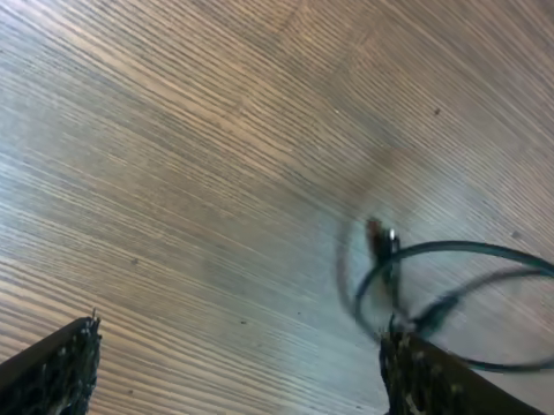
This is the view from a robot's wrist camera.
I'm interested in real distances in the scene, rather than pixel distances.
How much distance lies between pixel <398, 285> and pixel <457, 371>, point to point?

211 millimetres

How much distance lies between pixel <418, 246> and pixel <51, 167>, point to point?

231 millimetres

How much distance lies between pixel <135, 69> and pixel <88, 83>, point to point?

24 millimetres

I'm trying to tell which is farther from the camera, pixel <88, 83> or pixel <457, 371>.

Pixel <88, 83>

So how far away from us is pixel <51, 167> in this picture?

185 millimetres

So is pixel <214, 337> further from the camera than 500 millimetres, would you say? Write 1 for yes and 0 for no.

0

